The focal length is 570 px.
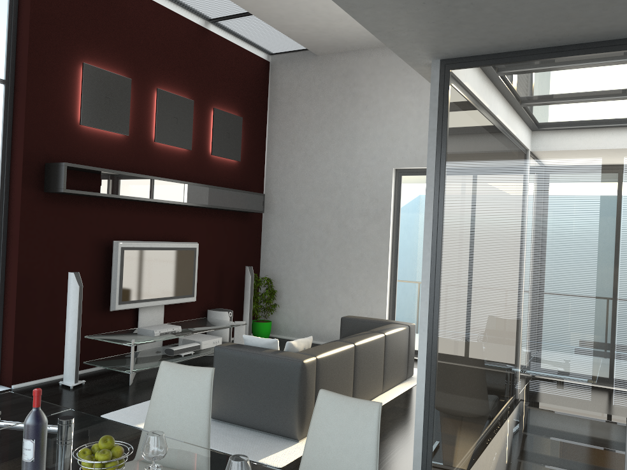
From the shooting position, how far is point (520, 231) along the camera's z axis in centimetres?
301

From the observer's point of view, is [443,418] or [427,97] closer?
[443,418]

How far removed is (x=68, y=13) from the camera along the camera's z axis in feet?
19.7

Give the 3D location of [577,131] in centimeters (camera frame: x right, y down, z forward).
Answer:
(135, -53, 289)

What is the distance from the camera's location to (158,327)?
6.64 metres

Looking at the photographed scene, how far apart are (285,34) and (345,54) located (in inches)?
42.8

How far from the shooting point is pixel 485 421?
3.08 m

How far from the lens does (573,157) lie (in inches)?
114

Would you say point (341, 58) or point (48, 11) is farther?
point (341, 58)

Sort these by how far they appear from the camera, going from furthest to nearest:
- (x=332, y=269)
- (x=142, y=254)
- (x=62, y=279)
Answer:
(x=332, y=269) > (x=142, y=254) > (x=62, y=279)

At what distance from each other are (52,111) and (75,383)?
9.28 ft

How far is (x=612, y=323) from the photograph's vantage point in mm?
2794

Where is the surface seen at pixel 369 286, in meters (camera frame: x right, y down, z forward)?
(0.82, 0.77, 8.35)

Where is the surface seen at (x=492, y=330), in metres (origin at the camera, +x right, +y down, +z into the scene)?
(0.97, 0.52, 3.07)

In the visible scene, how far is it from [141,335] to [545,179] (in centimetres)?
495

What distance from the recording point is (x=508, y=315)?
3030mm

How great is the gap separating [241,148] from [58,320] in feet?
12.8

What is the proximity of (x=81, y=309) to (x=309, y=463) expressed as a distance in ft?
13.5

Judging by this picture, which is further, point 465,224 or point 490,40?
point 465,224

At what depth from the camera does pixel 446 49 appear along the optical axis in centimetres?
308

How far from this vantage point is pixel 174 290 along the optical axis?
730 centimetres

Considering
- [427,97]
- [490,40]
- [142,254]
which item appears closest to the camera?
[490,40]

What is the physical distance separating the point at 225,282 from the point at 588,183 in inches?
250
